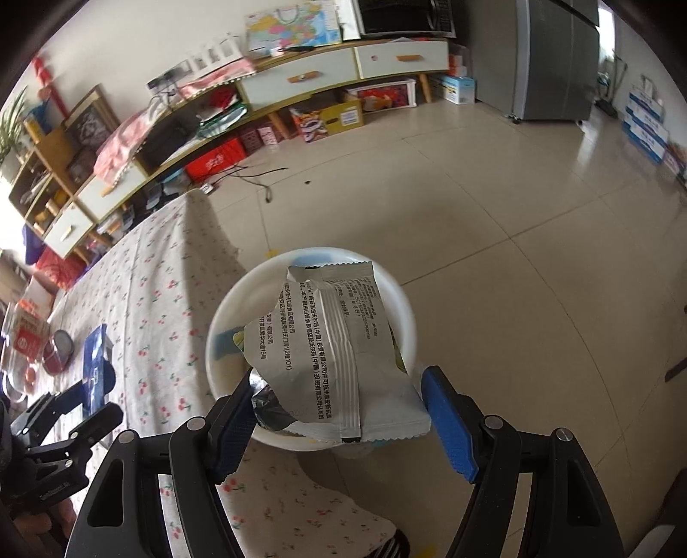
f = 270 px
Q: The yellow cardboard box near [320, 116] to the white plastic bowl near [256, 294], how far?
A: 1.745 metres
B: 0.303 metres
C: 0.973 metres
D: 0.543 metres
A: C
